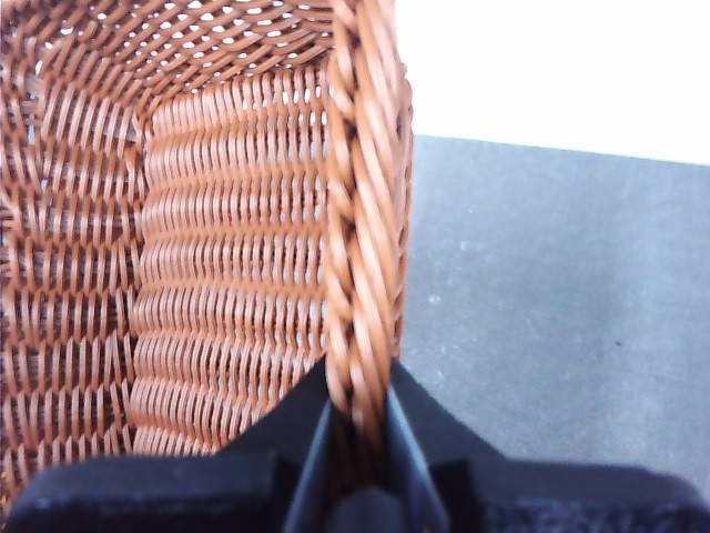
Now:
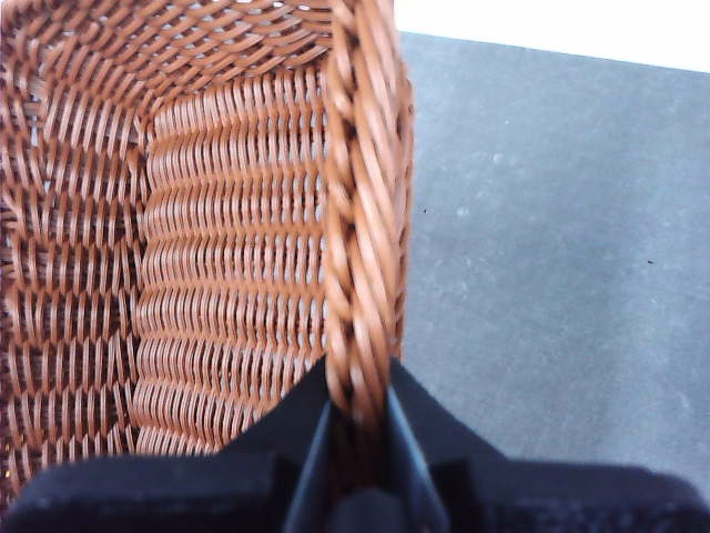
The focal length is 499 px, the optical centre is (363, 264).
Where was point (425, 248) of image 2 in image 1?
hidden
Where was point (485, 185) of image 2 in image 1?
[454, 272]
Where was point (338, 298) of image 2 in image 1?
moved
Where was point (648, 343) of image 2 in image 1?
[625, 428]
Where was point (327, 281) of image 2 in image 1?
moved
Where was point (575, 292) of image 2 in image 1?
[549, 377]
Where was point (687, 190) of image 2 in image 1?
[647, 270]
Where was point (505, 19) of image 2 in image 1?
[463, 115]
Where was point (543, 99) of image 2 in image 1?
[503, 187]
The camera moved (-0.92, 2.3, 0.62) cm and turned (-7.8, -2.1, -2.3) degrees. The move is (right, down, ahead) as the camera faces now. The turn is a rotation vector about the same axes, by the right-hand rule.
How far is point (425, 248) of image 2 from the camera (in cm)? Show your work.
Same point in image 1: hidden, so can't triangulate
Depth by eye ≈ 51.3 cm
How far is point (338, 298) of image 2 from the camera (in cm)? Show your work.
Same point in image 1: it moved, so can't triangulate
Depth by eye ≈ 10.0 cm
